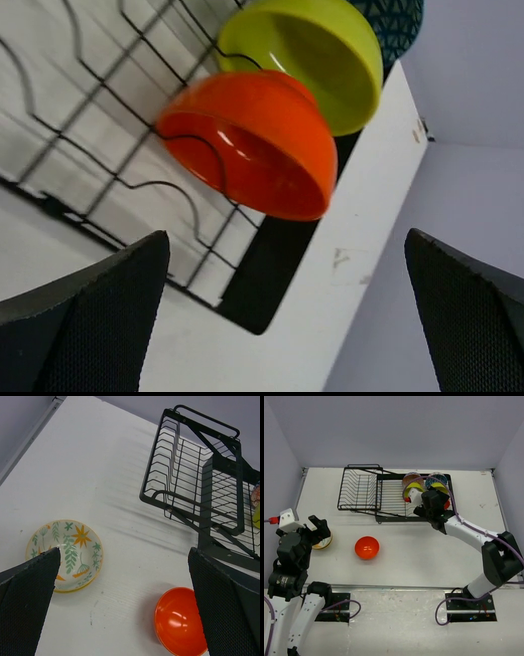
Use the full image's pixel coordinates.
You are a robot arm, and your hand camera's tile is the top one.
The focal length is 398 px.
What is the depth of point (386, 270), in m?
0.57
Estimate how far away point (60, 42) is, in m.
0.20
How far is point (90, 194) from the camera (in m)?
0.22
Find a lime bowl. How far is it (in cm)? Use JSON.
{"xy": [309, 48], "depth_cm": 27.5}
